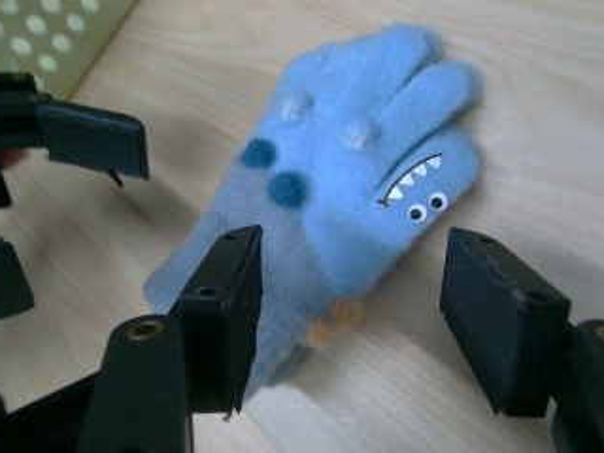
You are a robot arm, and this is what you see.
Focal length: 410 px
**I want to know how far the point at <380, 78> is from the camera. [centimeters]**
14

**Who is nearer to the camera, the point at <538, 42> or the point at <110, 219>?**
point at <538, 42>

**Find the depth of the point at <204, 76>. [centimeters]**
22

**How far away does the point at <444, 119> sit from the point where this was shot in centimeters?**
14

**Of the two, the point at <129, 110> and the point at <223, 402>, which is closest to the camera?**
point at <223, 402>

